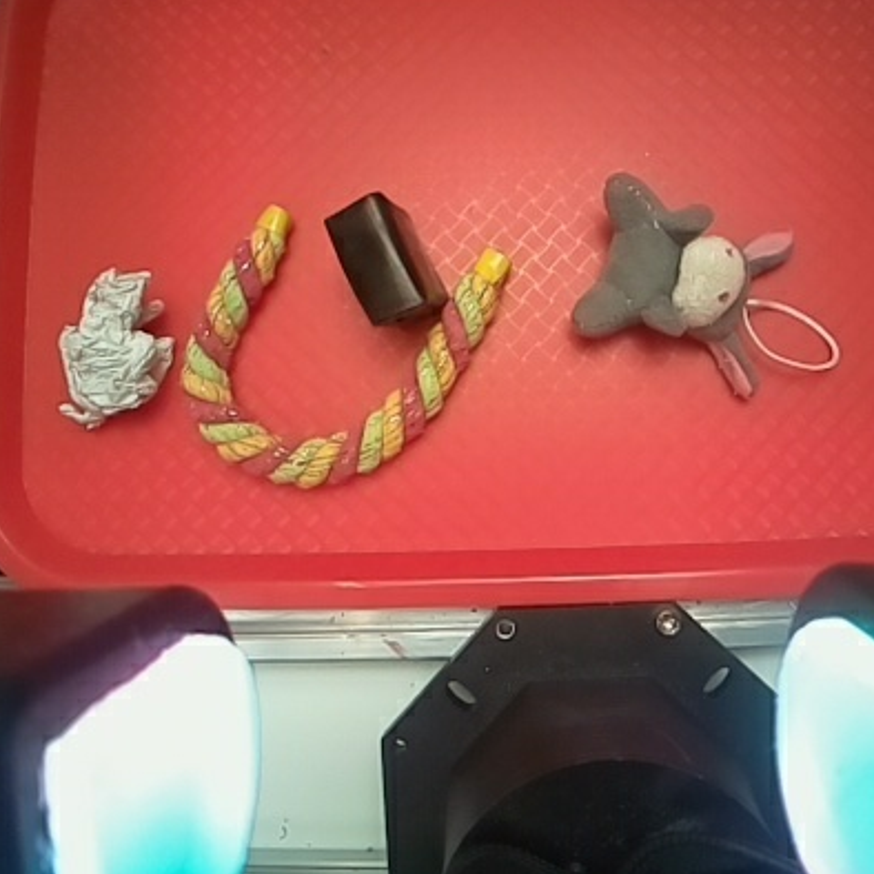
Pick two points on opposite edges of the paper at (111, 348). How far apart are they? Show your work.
Real size: about 4.4 cm
Endpoints: (61, 350), (174, 346)
Size in pixels = sqrt((174 - 61)^2 + (350 - 346)^2) = 113 px
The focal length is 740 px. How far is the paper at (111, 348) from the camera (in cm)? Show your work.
Distance from the camera = focal length * real size / size in pixels = 740 * 4.4 / 113 = 28.8 cm
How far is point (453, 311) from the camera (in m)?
0.291
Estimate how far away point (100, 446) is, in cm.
30.0
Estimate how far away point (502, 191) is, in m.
0.304
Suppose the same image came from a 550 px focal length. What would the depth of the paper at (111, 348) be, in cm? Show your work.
Distance from the camera = focal length * real size / size in pixels = 550 * 4.4 / 113 = 21.4 cm
